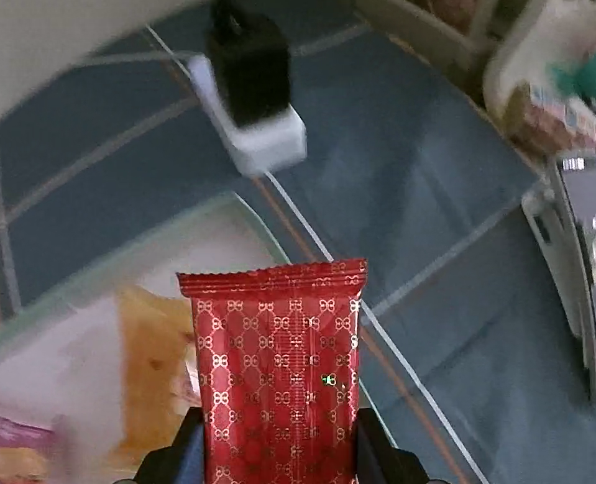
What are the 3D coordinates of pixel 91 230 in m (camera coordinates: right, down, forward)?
(-0.141, -0.013, 0.238)

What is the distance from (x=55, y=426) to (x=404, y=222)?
0.24 m

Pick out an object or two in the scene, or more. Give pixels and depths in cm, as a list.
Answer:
- red gold-patterned packet [279,426]: 9.7 cm

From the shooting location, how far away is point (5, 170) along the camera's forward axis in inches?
10.72

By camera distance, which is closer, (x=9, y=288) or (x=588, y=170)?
(x=588, y=170)

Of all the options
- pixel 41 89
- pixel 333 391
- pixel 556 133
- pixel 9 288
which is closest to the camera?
pixel 333 391

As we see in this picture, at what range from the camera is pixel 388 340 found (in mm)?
202

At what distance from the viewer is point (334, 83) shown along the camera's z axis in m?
0.29

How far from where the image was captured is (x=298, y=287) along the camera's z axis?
0.357ft

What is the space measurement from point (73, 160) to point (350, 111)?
0.721 feet

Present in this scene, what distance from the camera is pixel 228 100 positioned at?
21.5 centimetres

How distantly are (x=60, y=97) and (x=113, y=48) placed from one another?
0.257ft

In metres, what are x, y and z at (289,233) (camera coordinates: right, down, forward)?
(-0.005, -0.005, 0.233)

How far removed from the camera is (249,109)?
0.719 feet

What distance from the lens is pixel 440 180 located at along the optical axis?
0.25 meters

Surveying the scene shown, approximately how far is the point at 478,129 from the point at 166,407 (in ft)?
0.95

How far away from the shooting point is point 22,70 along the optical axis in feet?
0.97

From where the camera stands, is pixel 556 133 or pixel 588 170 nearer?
pixel 588 170
